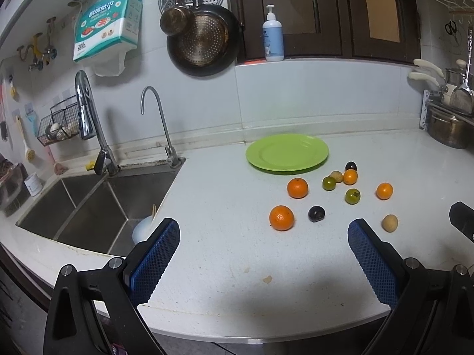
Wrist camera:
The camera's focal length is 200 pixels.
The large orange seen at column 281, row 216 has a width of 1.5 inches.
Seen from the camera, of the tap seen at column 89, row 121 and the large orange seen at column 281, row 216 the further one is the tap.
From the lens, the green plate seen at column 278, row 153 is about 21.7 inches away.
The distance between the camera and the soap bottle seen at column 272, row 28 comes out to 19.9 inches.
